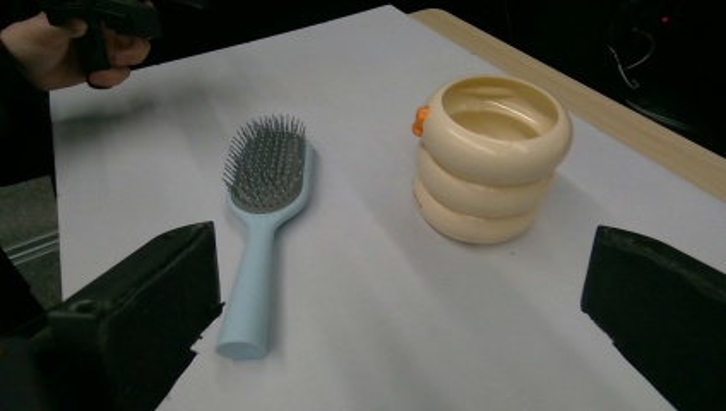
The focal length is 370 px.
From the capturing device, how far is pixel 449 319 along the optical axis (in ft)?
0.84

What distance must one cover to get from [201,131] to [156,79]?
13.9cm

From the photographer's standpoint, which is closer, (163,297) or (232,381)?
(163,297)

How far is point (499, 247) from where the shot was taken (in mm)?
294

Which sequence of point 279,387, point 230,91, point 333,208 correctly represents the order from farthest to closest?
point 230,91 > point 333,208 > point 279,387

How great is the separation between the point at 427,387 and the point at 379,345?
3.9 cm

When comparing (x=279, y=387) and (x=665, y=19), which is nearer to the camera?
(x=279, y=387)

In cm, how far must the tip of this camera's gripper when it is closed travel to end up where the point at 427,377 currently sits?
15.9

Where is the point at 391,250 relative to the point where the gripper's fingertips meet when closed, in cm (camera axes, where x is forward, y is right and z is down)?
(18.2, 1.4, 2.9)

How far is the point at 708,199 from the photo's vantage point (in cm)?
32.1

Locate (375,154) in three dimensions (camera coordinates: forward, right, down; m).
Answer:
(0.369, 0.013, -0.050)

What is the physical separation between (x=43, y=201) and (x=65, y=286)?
1.36 meters

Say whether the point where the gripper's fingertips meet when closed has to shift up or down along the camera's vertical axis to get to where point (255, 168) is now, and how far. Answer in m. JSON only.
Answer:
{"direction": "up", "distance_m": 0.038}

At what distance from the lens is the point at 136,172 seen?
360mm

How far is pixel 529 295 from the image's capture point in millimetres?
266

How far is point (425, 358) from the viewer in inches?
9.38

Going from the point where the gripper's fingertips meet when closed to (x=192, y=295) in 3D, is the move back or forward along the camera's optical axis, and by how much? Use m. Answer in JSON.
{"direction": "back", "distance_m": 0.037}

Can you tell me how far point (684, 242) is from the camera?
29.3 cm

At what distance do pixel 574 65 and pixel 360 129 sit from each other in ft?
4.00

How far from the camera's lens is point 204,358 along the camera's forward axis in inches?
9.49

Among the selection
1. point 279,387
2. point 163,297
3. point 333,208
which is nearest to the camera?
point 163,297

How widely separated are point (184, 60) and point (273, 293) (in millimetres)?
390

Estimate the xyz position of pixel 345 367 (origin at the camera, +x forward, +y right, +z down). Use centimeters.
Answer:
(23.6, -1.1, 10.3)

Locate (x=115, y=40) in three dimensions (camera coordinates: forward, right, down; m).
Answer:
(0.367, -0.245, -0.164)

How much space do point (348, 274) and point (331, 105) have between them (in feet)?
0.73

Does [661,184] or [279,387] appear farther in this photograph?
[661,184]

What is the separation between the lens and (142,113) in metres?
0.42
